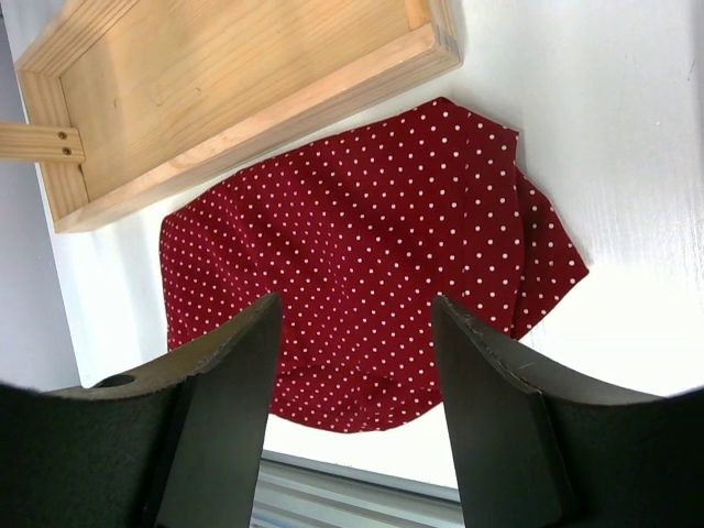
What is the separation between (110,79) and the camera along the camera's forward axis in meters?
0.559

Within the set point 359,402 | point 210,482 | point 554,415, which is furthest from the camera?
point 359,402

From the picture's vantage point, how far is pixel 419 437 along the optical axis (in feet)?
1.300

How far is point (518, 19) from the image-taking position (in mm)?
316

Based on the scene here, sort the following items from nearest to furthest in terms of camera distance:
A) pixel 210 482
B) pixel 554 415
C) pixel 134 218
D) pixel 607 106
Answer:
pixel 554 415 → pixel 210 482 → pixel 607 106 → pixel 134 218

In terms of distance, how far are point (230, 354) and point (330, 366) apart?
0.329 m

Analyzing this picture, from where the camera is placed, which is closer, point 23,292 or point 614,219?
point 614,219

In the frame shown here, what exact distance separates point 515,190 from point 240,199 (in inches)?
9.59

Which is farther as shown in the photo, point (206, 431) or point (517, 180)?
point (517, 180)

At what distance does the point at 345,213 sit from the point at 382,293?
0.228 ft

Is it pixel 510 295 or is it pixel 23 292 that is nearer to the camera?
pixel 510 295

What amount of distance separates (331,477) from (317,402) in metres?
0.093

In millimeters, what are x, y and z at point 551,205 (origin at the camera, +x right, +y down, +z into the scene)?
(142, -45, 316)

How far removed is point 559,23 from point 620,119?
8.1 cm

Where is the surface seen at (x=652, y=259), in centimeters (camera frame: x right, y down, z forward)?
(19.8, -0.5, 29.0)

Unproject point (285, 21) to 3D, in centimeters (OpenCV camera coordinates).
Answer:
(-6.7, -23.3, 41.2)

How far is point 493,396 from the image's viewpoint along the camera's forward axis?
8.8 cm

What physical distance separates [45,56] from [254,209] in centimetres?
41.8

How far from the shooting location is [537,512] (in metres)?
0.069

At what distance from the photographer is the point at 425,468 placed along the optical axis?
1.306 ft

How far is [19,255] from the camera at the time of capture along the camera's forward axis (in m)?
0.718

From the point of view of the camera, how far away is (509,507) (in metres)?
0.080

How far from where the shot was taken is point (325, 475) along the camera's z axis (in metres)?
0.462
